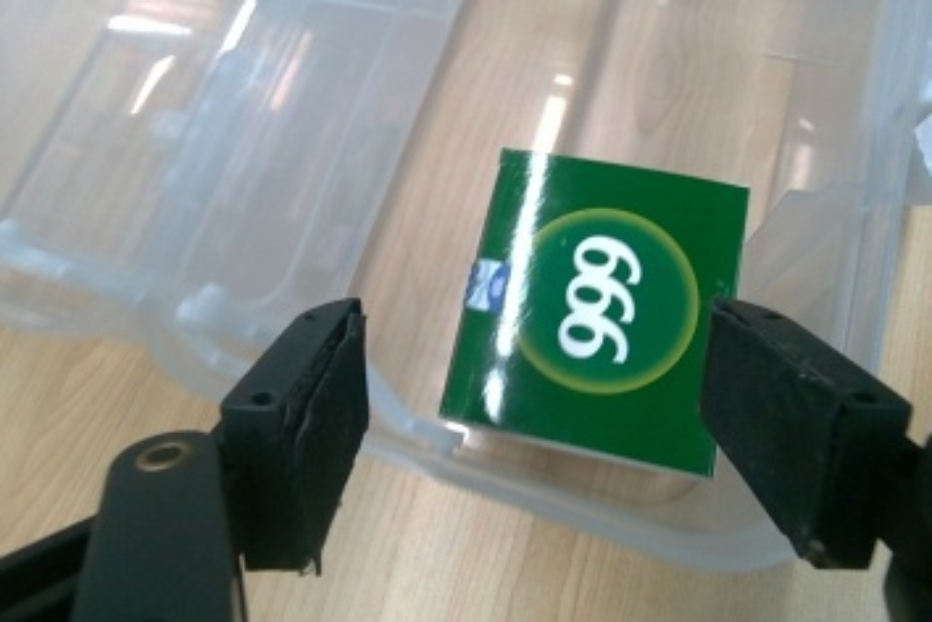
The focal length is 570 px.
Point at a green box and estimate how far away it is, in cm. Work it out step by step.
Pixel: (606, 264)
Opposite edges: (575, 446), (627, 166)
Span in the image = sqrt((627 - 575)**2 + (446 - 166)**2) = 285 px
Real span ~ 8.5 cm
Distance from the camera = focal length * real span / span in the image = 570 * 8.5 / 285 = 17.0 cm
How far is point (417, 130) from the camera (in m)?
0.28
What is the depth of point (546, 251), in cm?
16.9
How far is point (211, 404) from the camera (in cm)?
24.8
